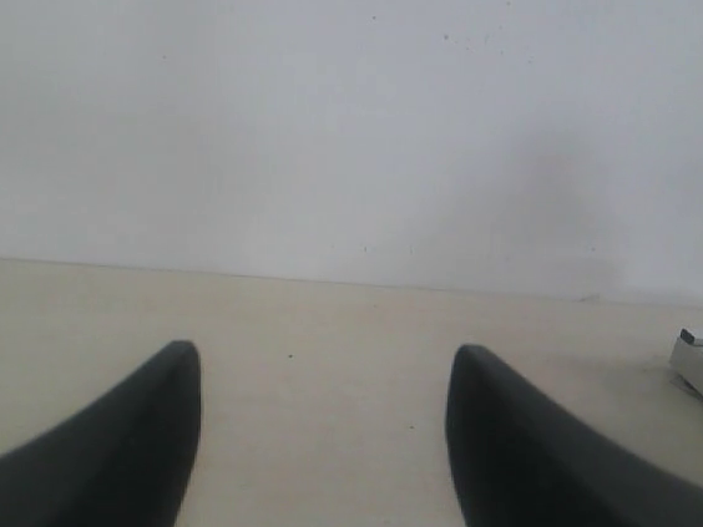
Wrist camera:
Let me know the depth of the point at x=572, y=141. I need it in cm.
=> 65.1 centimeters
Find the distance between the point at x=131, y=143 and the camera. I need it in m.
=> 0.618 meters
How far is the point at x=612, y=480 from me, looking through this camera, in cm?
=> 7.2 centimeters
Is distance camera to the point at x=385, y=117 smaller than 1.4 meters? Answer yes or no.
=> yes
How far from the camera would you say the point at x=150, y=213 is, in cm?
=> 65.2 centimeters
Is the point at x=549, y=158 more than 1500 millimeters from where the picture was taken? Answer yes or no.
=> no
